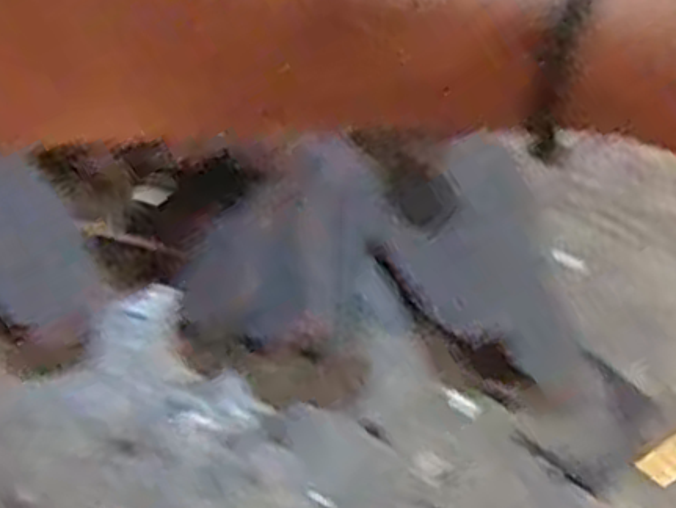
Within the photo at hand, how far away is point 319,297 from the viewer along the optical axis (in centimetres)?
76.4

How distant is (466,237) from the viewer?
2.711 feet

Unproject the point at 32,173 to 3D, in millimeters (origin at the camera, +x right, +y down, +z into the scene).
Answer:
(-241, -64, 799)

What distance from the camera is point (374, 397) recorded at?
2.497 ft

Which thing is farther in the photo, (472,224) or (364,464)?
(472,224)

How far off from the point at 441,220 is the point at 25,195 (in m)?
0.326

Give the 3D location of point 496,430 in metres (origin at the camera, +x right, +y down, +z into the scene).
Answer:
(0.114, 0.128, 0.778)

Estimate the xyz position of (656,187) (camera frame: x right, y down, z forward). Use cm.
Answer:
(27.1, -5.8, 92.7)

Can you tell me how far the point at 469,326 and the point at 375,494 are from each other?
149 millimetres

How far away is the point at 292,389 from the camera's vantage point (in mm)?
747

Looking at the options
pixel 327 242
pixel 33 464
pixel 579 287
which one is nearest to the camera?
pixel 33 464

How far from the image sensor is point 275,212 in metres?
0.777

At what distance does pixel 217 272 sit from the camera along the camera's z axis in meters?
0.769

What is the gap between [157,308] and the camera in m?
0.763

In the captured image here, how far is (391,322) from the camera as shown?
2.566ft

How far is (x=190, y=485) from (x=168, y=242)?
0.611ft

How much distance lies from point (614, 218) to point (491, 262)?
0.140m

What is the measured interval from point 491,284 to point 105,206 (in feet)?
1.002

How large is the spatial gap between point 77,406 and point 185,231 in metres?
0.157

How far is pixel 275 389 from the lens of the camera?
745 mm

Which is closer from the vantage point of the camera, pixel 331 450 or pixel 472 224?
pixel 331 450

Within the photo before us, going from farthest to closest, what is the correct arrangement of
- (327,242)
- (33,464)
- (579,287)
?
(579,287) → (327,242) → (33,464)

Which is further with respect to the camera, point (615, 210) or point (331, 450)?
point (615, 210)
